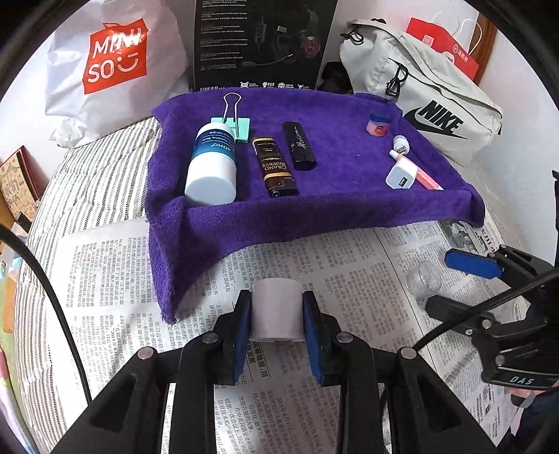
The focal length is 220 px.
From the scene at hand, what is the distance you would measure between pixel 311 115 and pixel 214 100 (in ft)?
0.43

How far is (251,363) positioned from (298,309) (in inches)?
1.66

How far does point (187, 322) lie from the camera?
4.48 inches

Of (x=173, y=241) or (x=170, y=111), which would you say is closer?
(x=173, y=241)

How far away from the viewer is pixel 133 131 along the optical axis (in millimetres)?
216

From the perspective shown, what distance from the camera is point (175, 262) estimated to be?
94mm

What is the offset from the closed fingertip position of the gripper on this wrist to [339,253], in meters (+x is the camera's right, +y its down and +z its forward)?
(0.047, -0.027, 0.022)

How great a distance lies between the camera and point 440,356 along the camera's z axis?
0.11 metres

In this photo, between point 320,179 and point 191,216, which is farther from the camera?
point 320,179

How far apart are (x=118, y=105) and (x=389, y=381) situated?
1.170 feet

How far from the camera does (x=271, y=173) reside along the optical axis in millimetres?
167

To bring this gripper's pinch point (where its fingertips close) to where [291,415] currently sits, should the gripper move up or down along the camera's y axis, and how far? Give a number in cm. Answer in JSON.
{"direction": "down", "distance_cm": 6.1}

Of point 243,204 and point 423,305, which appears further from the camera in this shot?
point 423,305

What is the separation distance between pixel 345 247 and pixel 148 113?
30.9cm

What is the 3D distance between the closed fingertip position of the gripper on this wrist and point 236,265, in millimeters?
33

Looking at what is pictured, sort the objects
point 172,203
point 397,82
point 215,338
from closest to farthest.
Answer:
1. point 215,338
2. point 172,203
3. point 397,82

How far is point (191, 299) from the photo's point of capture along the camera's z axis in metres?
0.12

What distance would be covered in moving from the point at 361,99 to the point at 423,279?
28.5cm

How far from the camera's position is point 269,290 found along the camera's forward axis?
107 mm

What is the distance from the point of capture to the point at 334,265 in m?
0.15

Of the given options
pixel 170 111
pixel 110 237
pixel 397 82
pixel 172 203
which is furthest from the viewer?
pixel 397 82

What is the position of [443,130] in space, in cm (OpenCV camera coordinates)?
(30.5, -20.5, 25.9)

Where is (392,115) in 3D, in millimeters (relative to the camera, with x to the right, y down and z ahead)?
(188, -207, 265)

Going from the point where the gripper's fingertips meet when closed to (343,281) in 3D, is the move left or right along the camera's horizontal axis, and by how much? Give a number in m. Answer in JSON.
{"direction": "right", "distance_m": 0.047}

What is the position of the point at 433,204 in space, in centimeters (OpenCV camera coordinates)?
(15.1, -3.6, 16.2)

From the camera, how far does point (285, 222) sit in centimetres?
13.3

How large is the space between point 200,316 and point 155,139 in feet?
0.71
